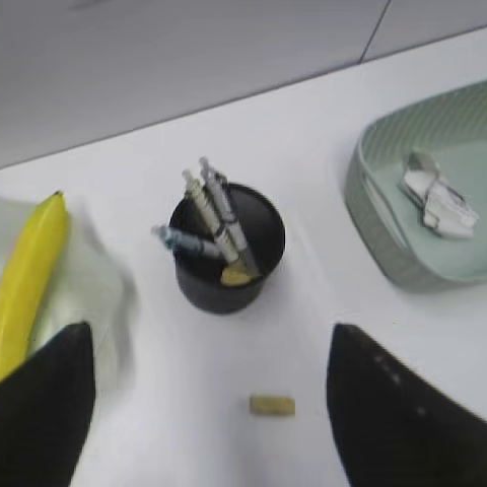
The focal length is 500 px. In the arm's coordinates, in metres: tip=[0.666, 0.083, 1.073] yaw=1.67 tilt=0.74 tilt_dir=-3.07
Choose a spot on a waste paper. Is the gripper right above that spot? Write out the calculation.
Waste paper: at (437, 193)
Spot straight below the gripper: (193, 403)
Error right in the picture ≈ 0.213 m
Error up in the picture ≈ 0.177 m
Picture right, in the arm's axes = (cos(yaw), sin(yaw)) = (cos(1.67), sin(1.67)) = (-0.099, 0.995)
Picture up, in the arm's axes = (-sin(yaw), cos(yaw)) = (-0.995, -0.099)
Move = error right · picture right + error up · picture up = 0.213 · (-0.099, 0.995) + 0.177 · (-0.995, -0.099) = (-0.197, 0.194) m
Target = tip + move = (0.666, 0.083) + (-0.197, 0.194) = (0.469, 0.277) m
Length of the move = √((-0.197)² + 0.194²) = 0.276 m
Lined up (within 0.02 m)? 0.276 ≥ 0.02, so no
